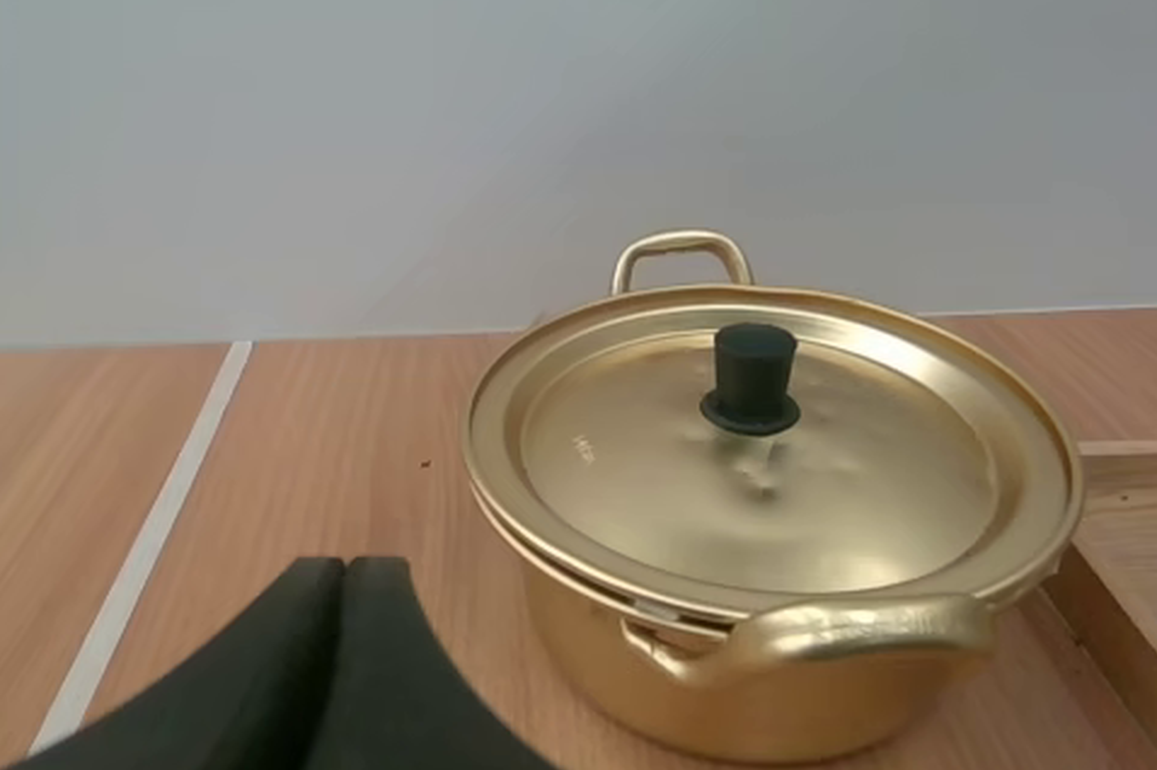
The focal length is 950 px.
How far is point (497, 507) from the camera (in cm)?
25.4
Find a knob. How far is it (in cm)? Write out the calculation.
Position in the image: (749, 400)
Edge pixels: (751, 323), (751, 434)
Size in the image = 434 - 323 = 111 px
Physical size ≈ 3.2 cm
Depth = focal length · physical size / size in the image = 950 · 3.2 / 111 = 27.4 cm
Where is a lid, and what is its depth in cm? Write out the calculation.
Position in the image: (727, 454)
Edge pixels: (510, 350), (1042, 575)
Size in the image = √((1042 - 510)² + (575 - 350)²) = 578 px
Physical size ≈ 17.0 cm
Depth = focal length · physical size / size in the image = 950 · 17.0 / 578 = 27.9 cm
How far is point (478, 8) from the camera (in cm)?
40.8
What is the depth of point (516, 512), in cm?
25.2
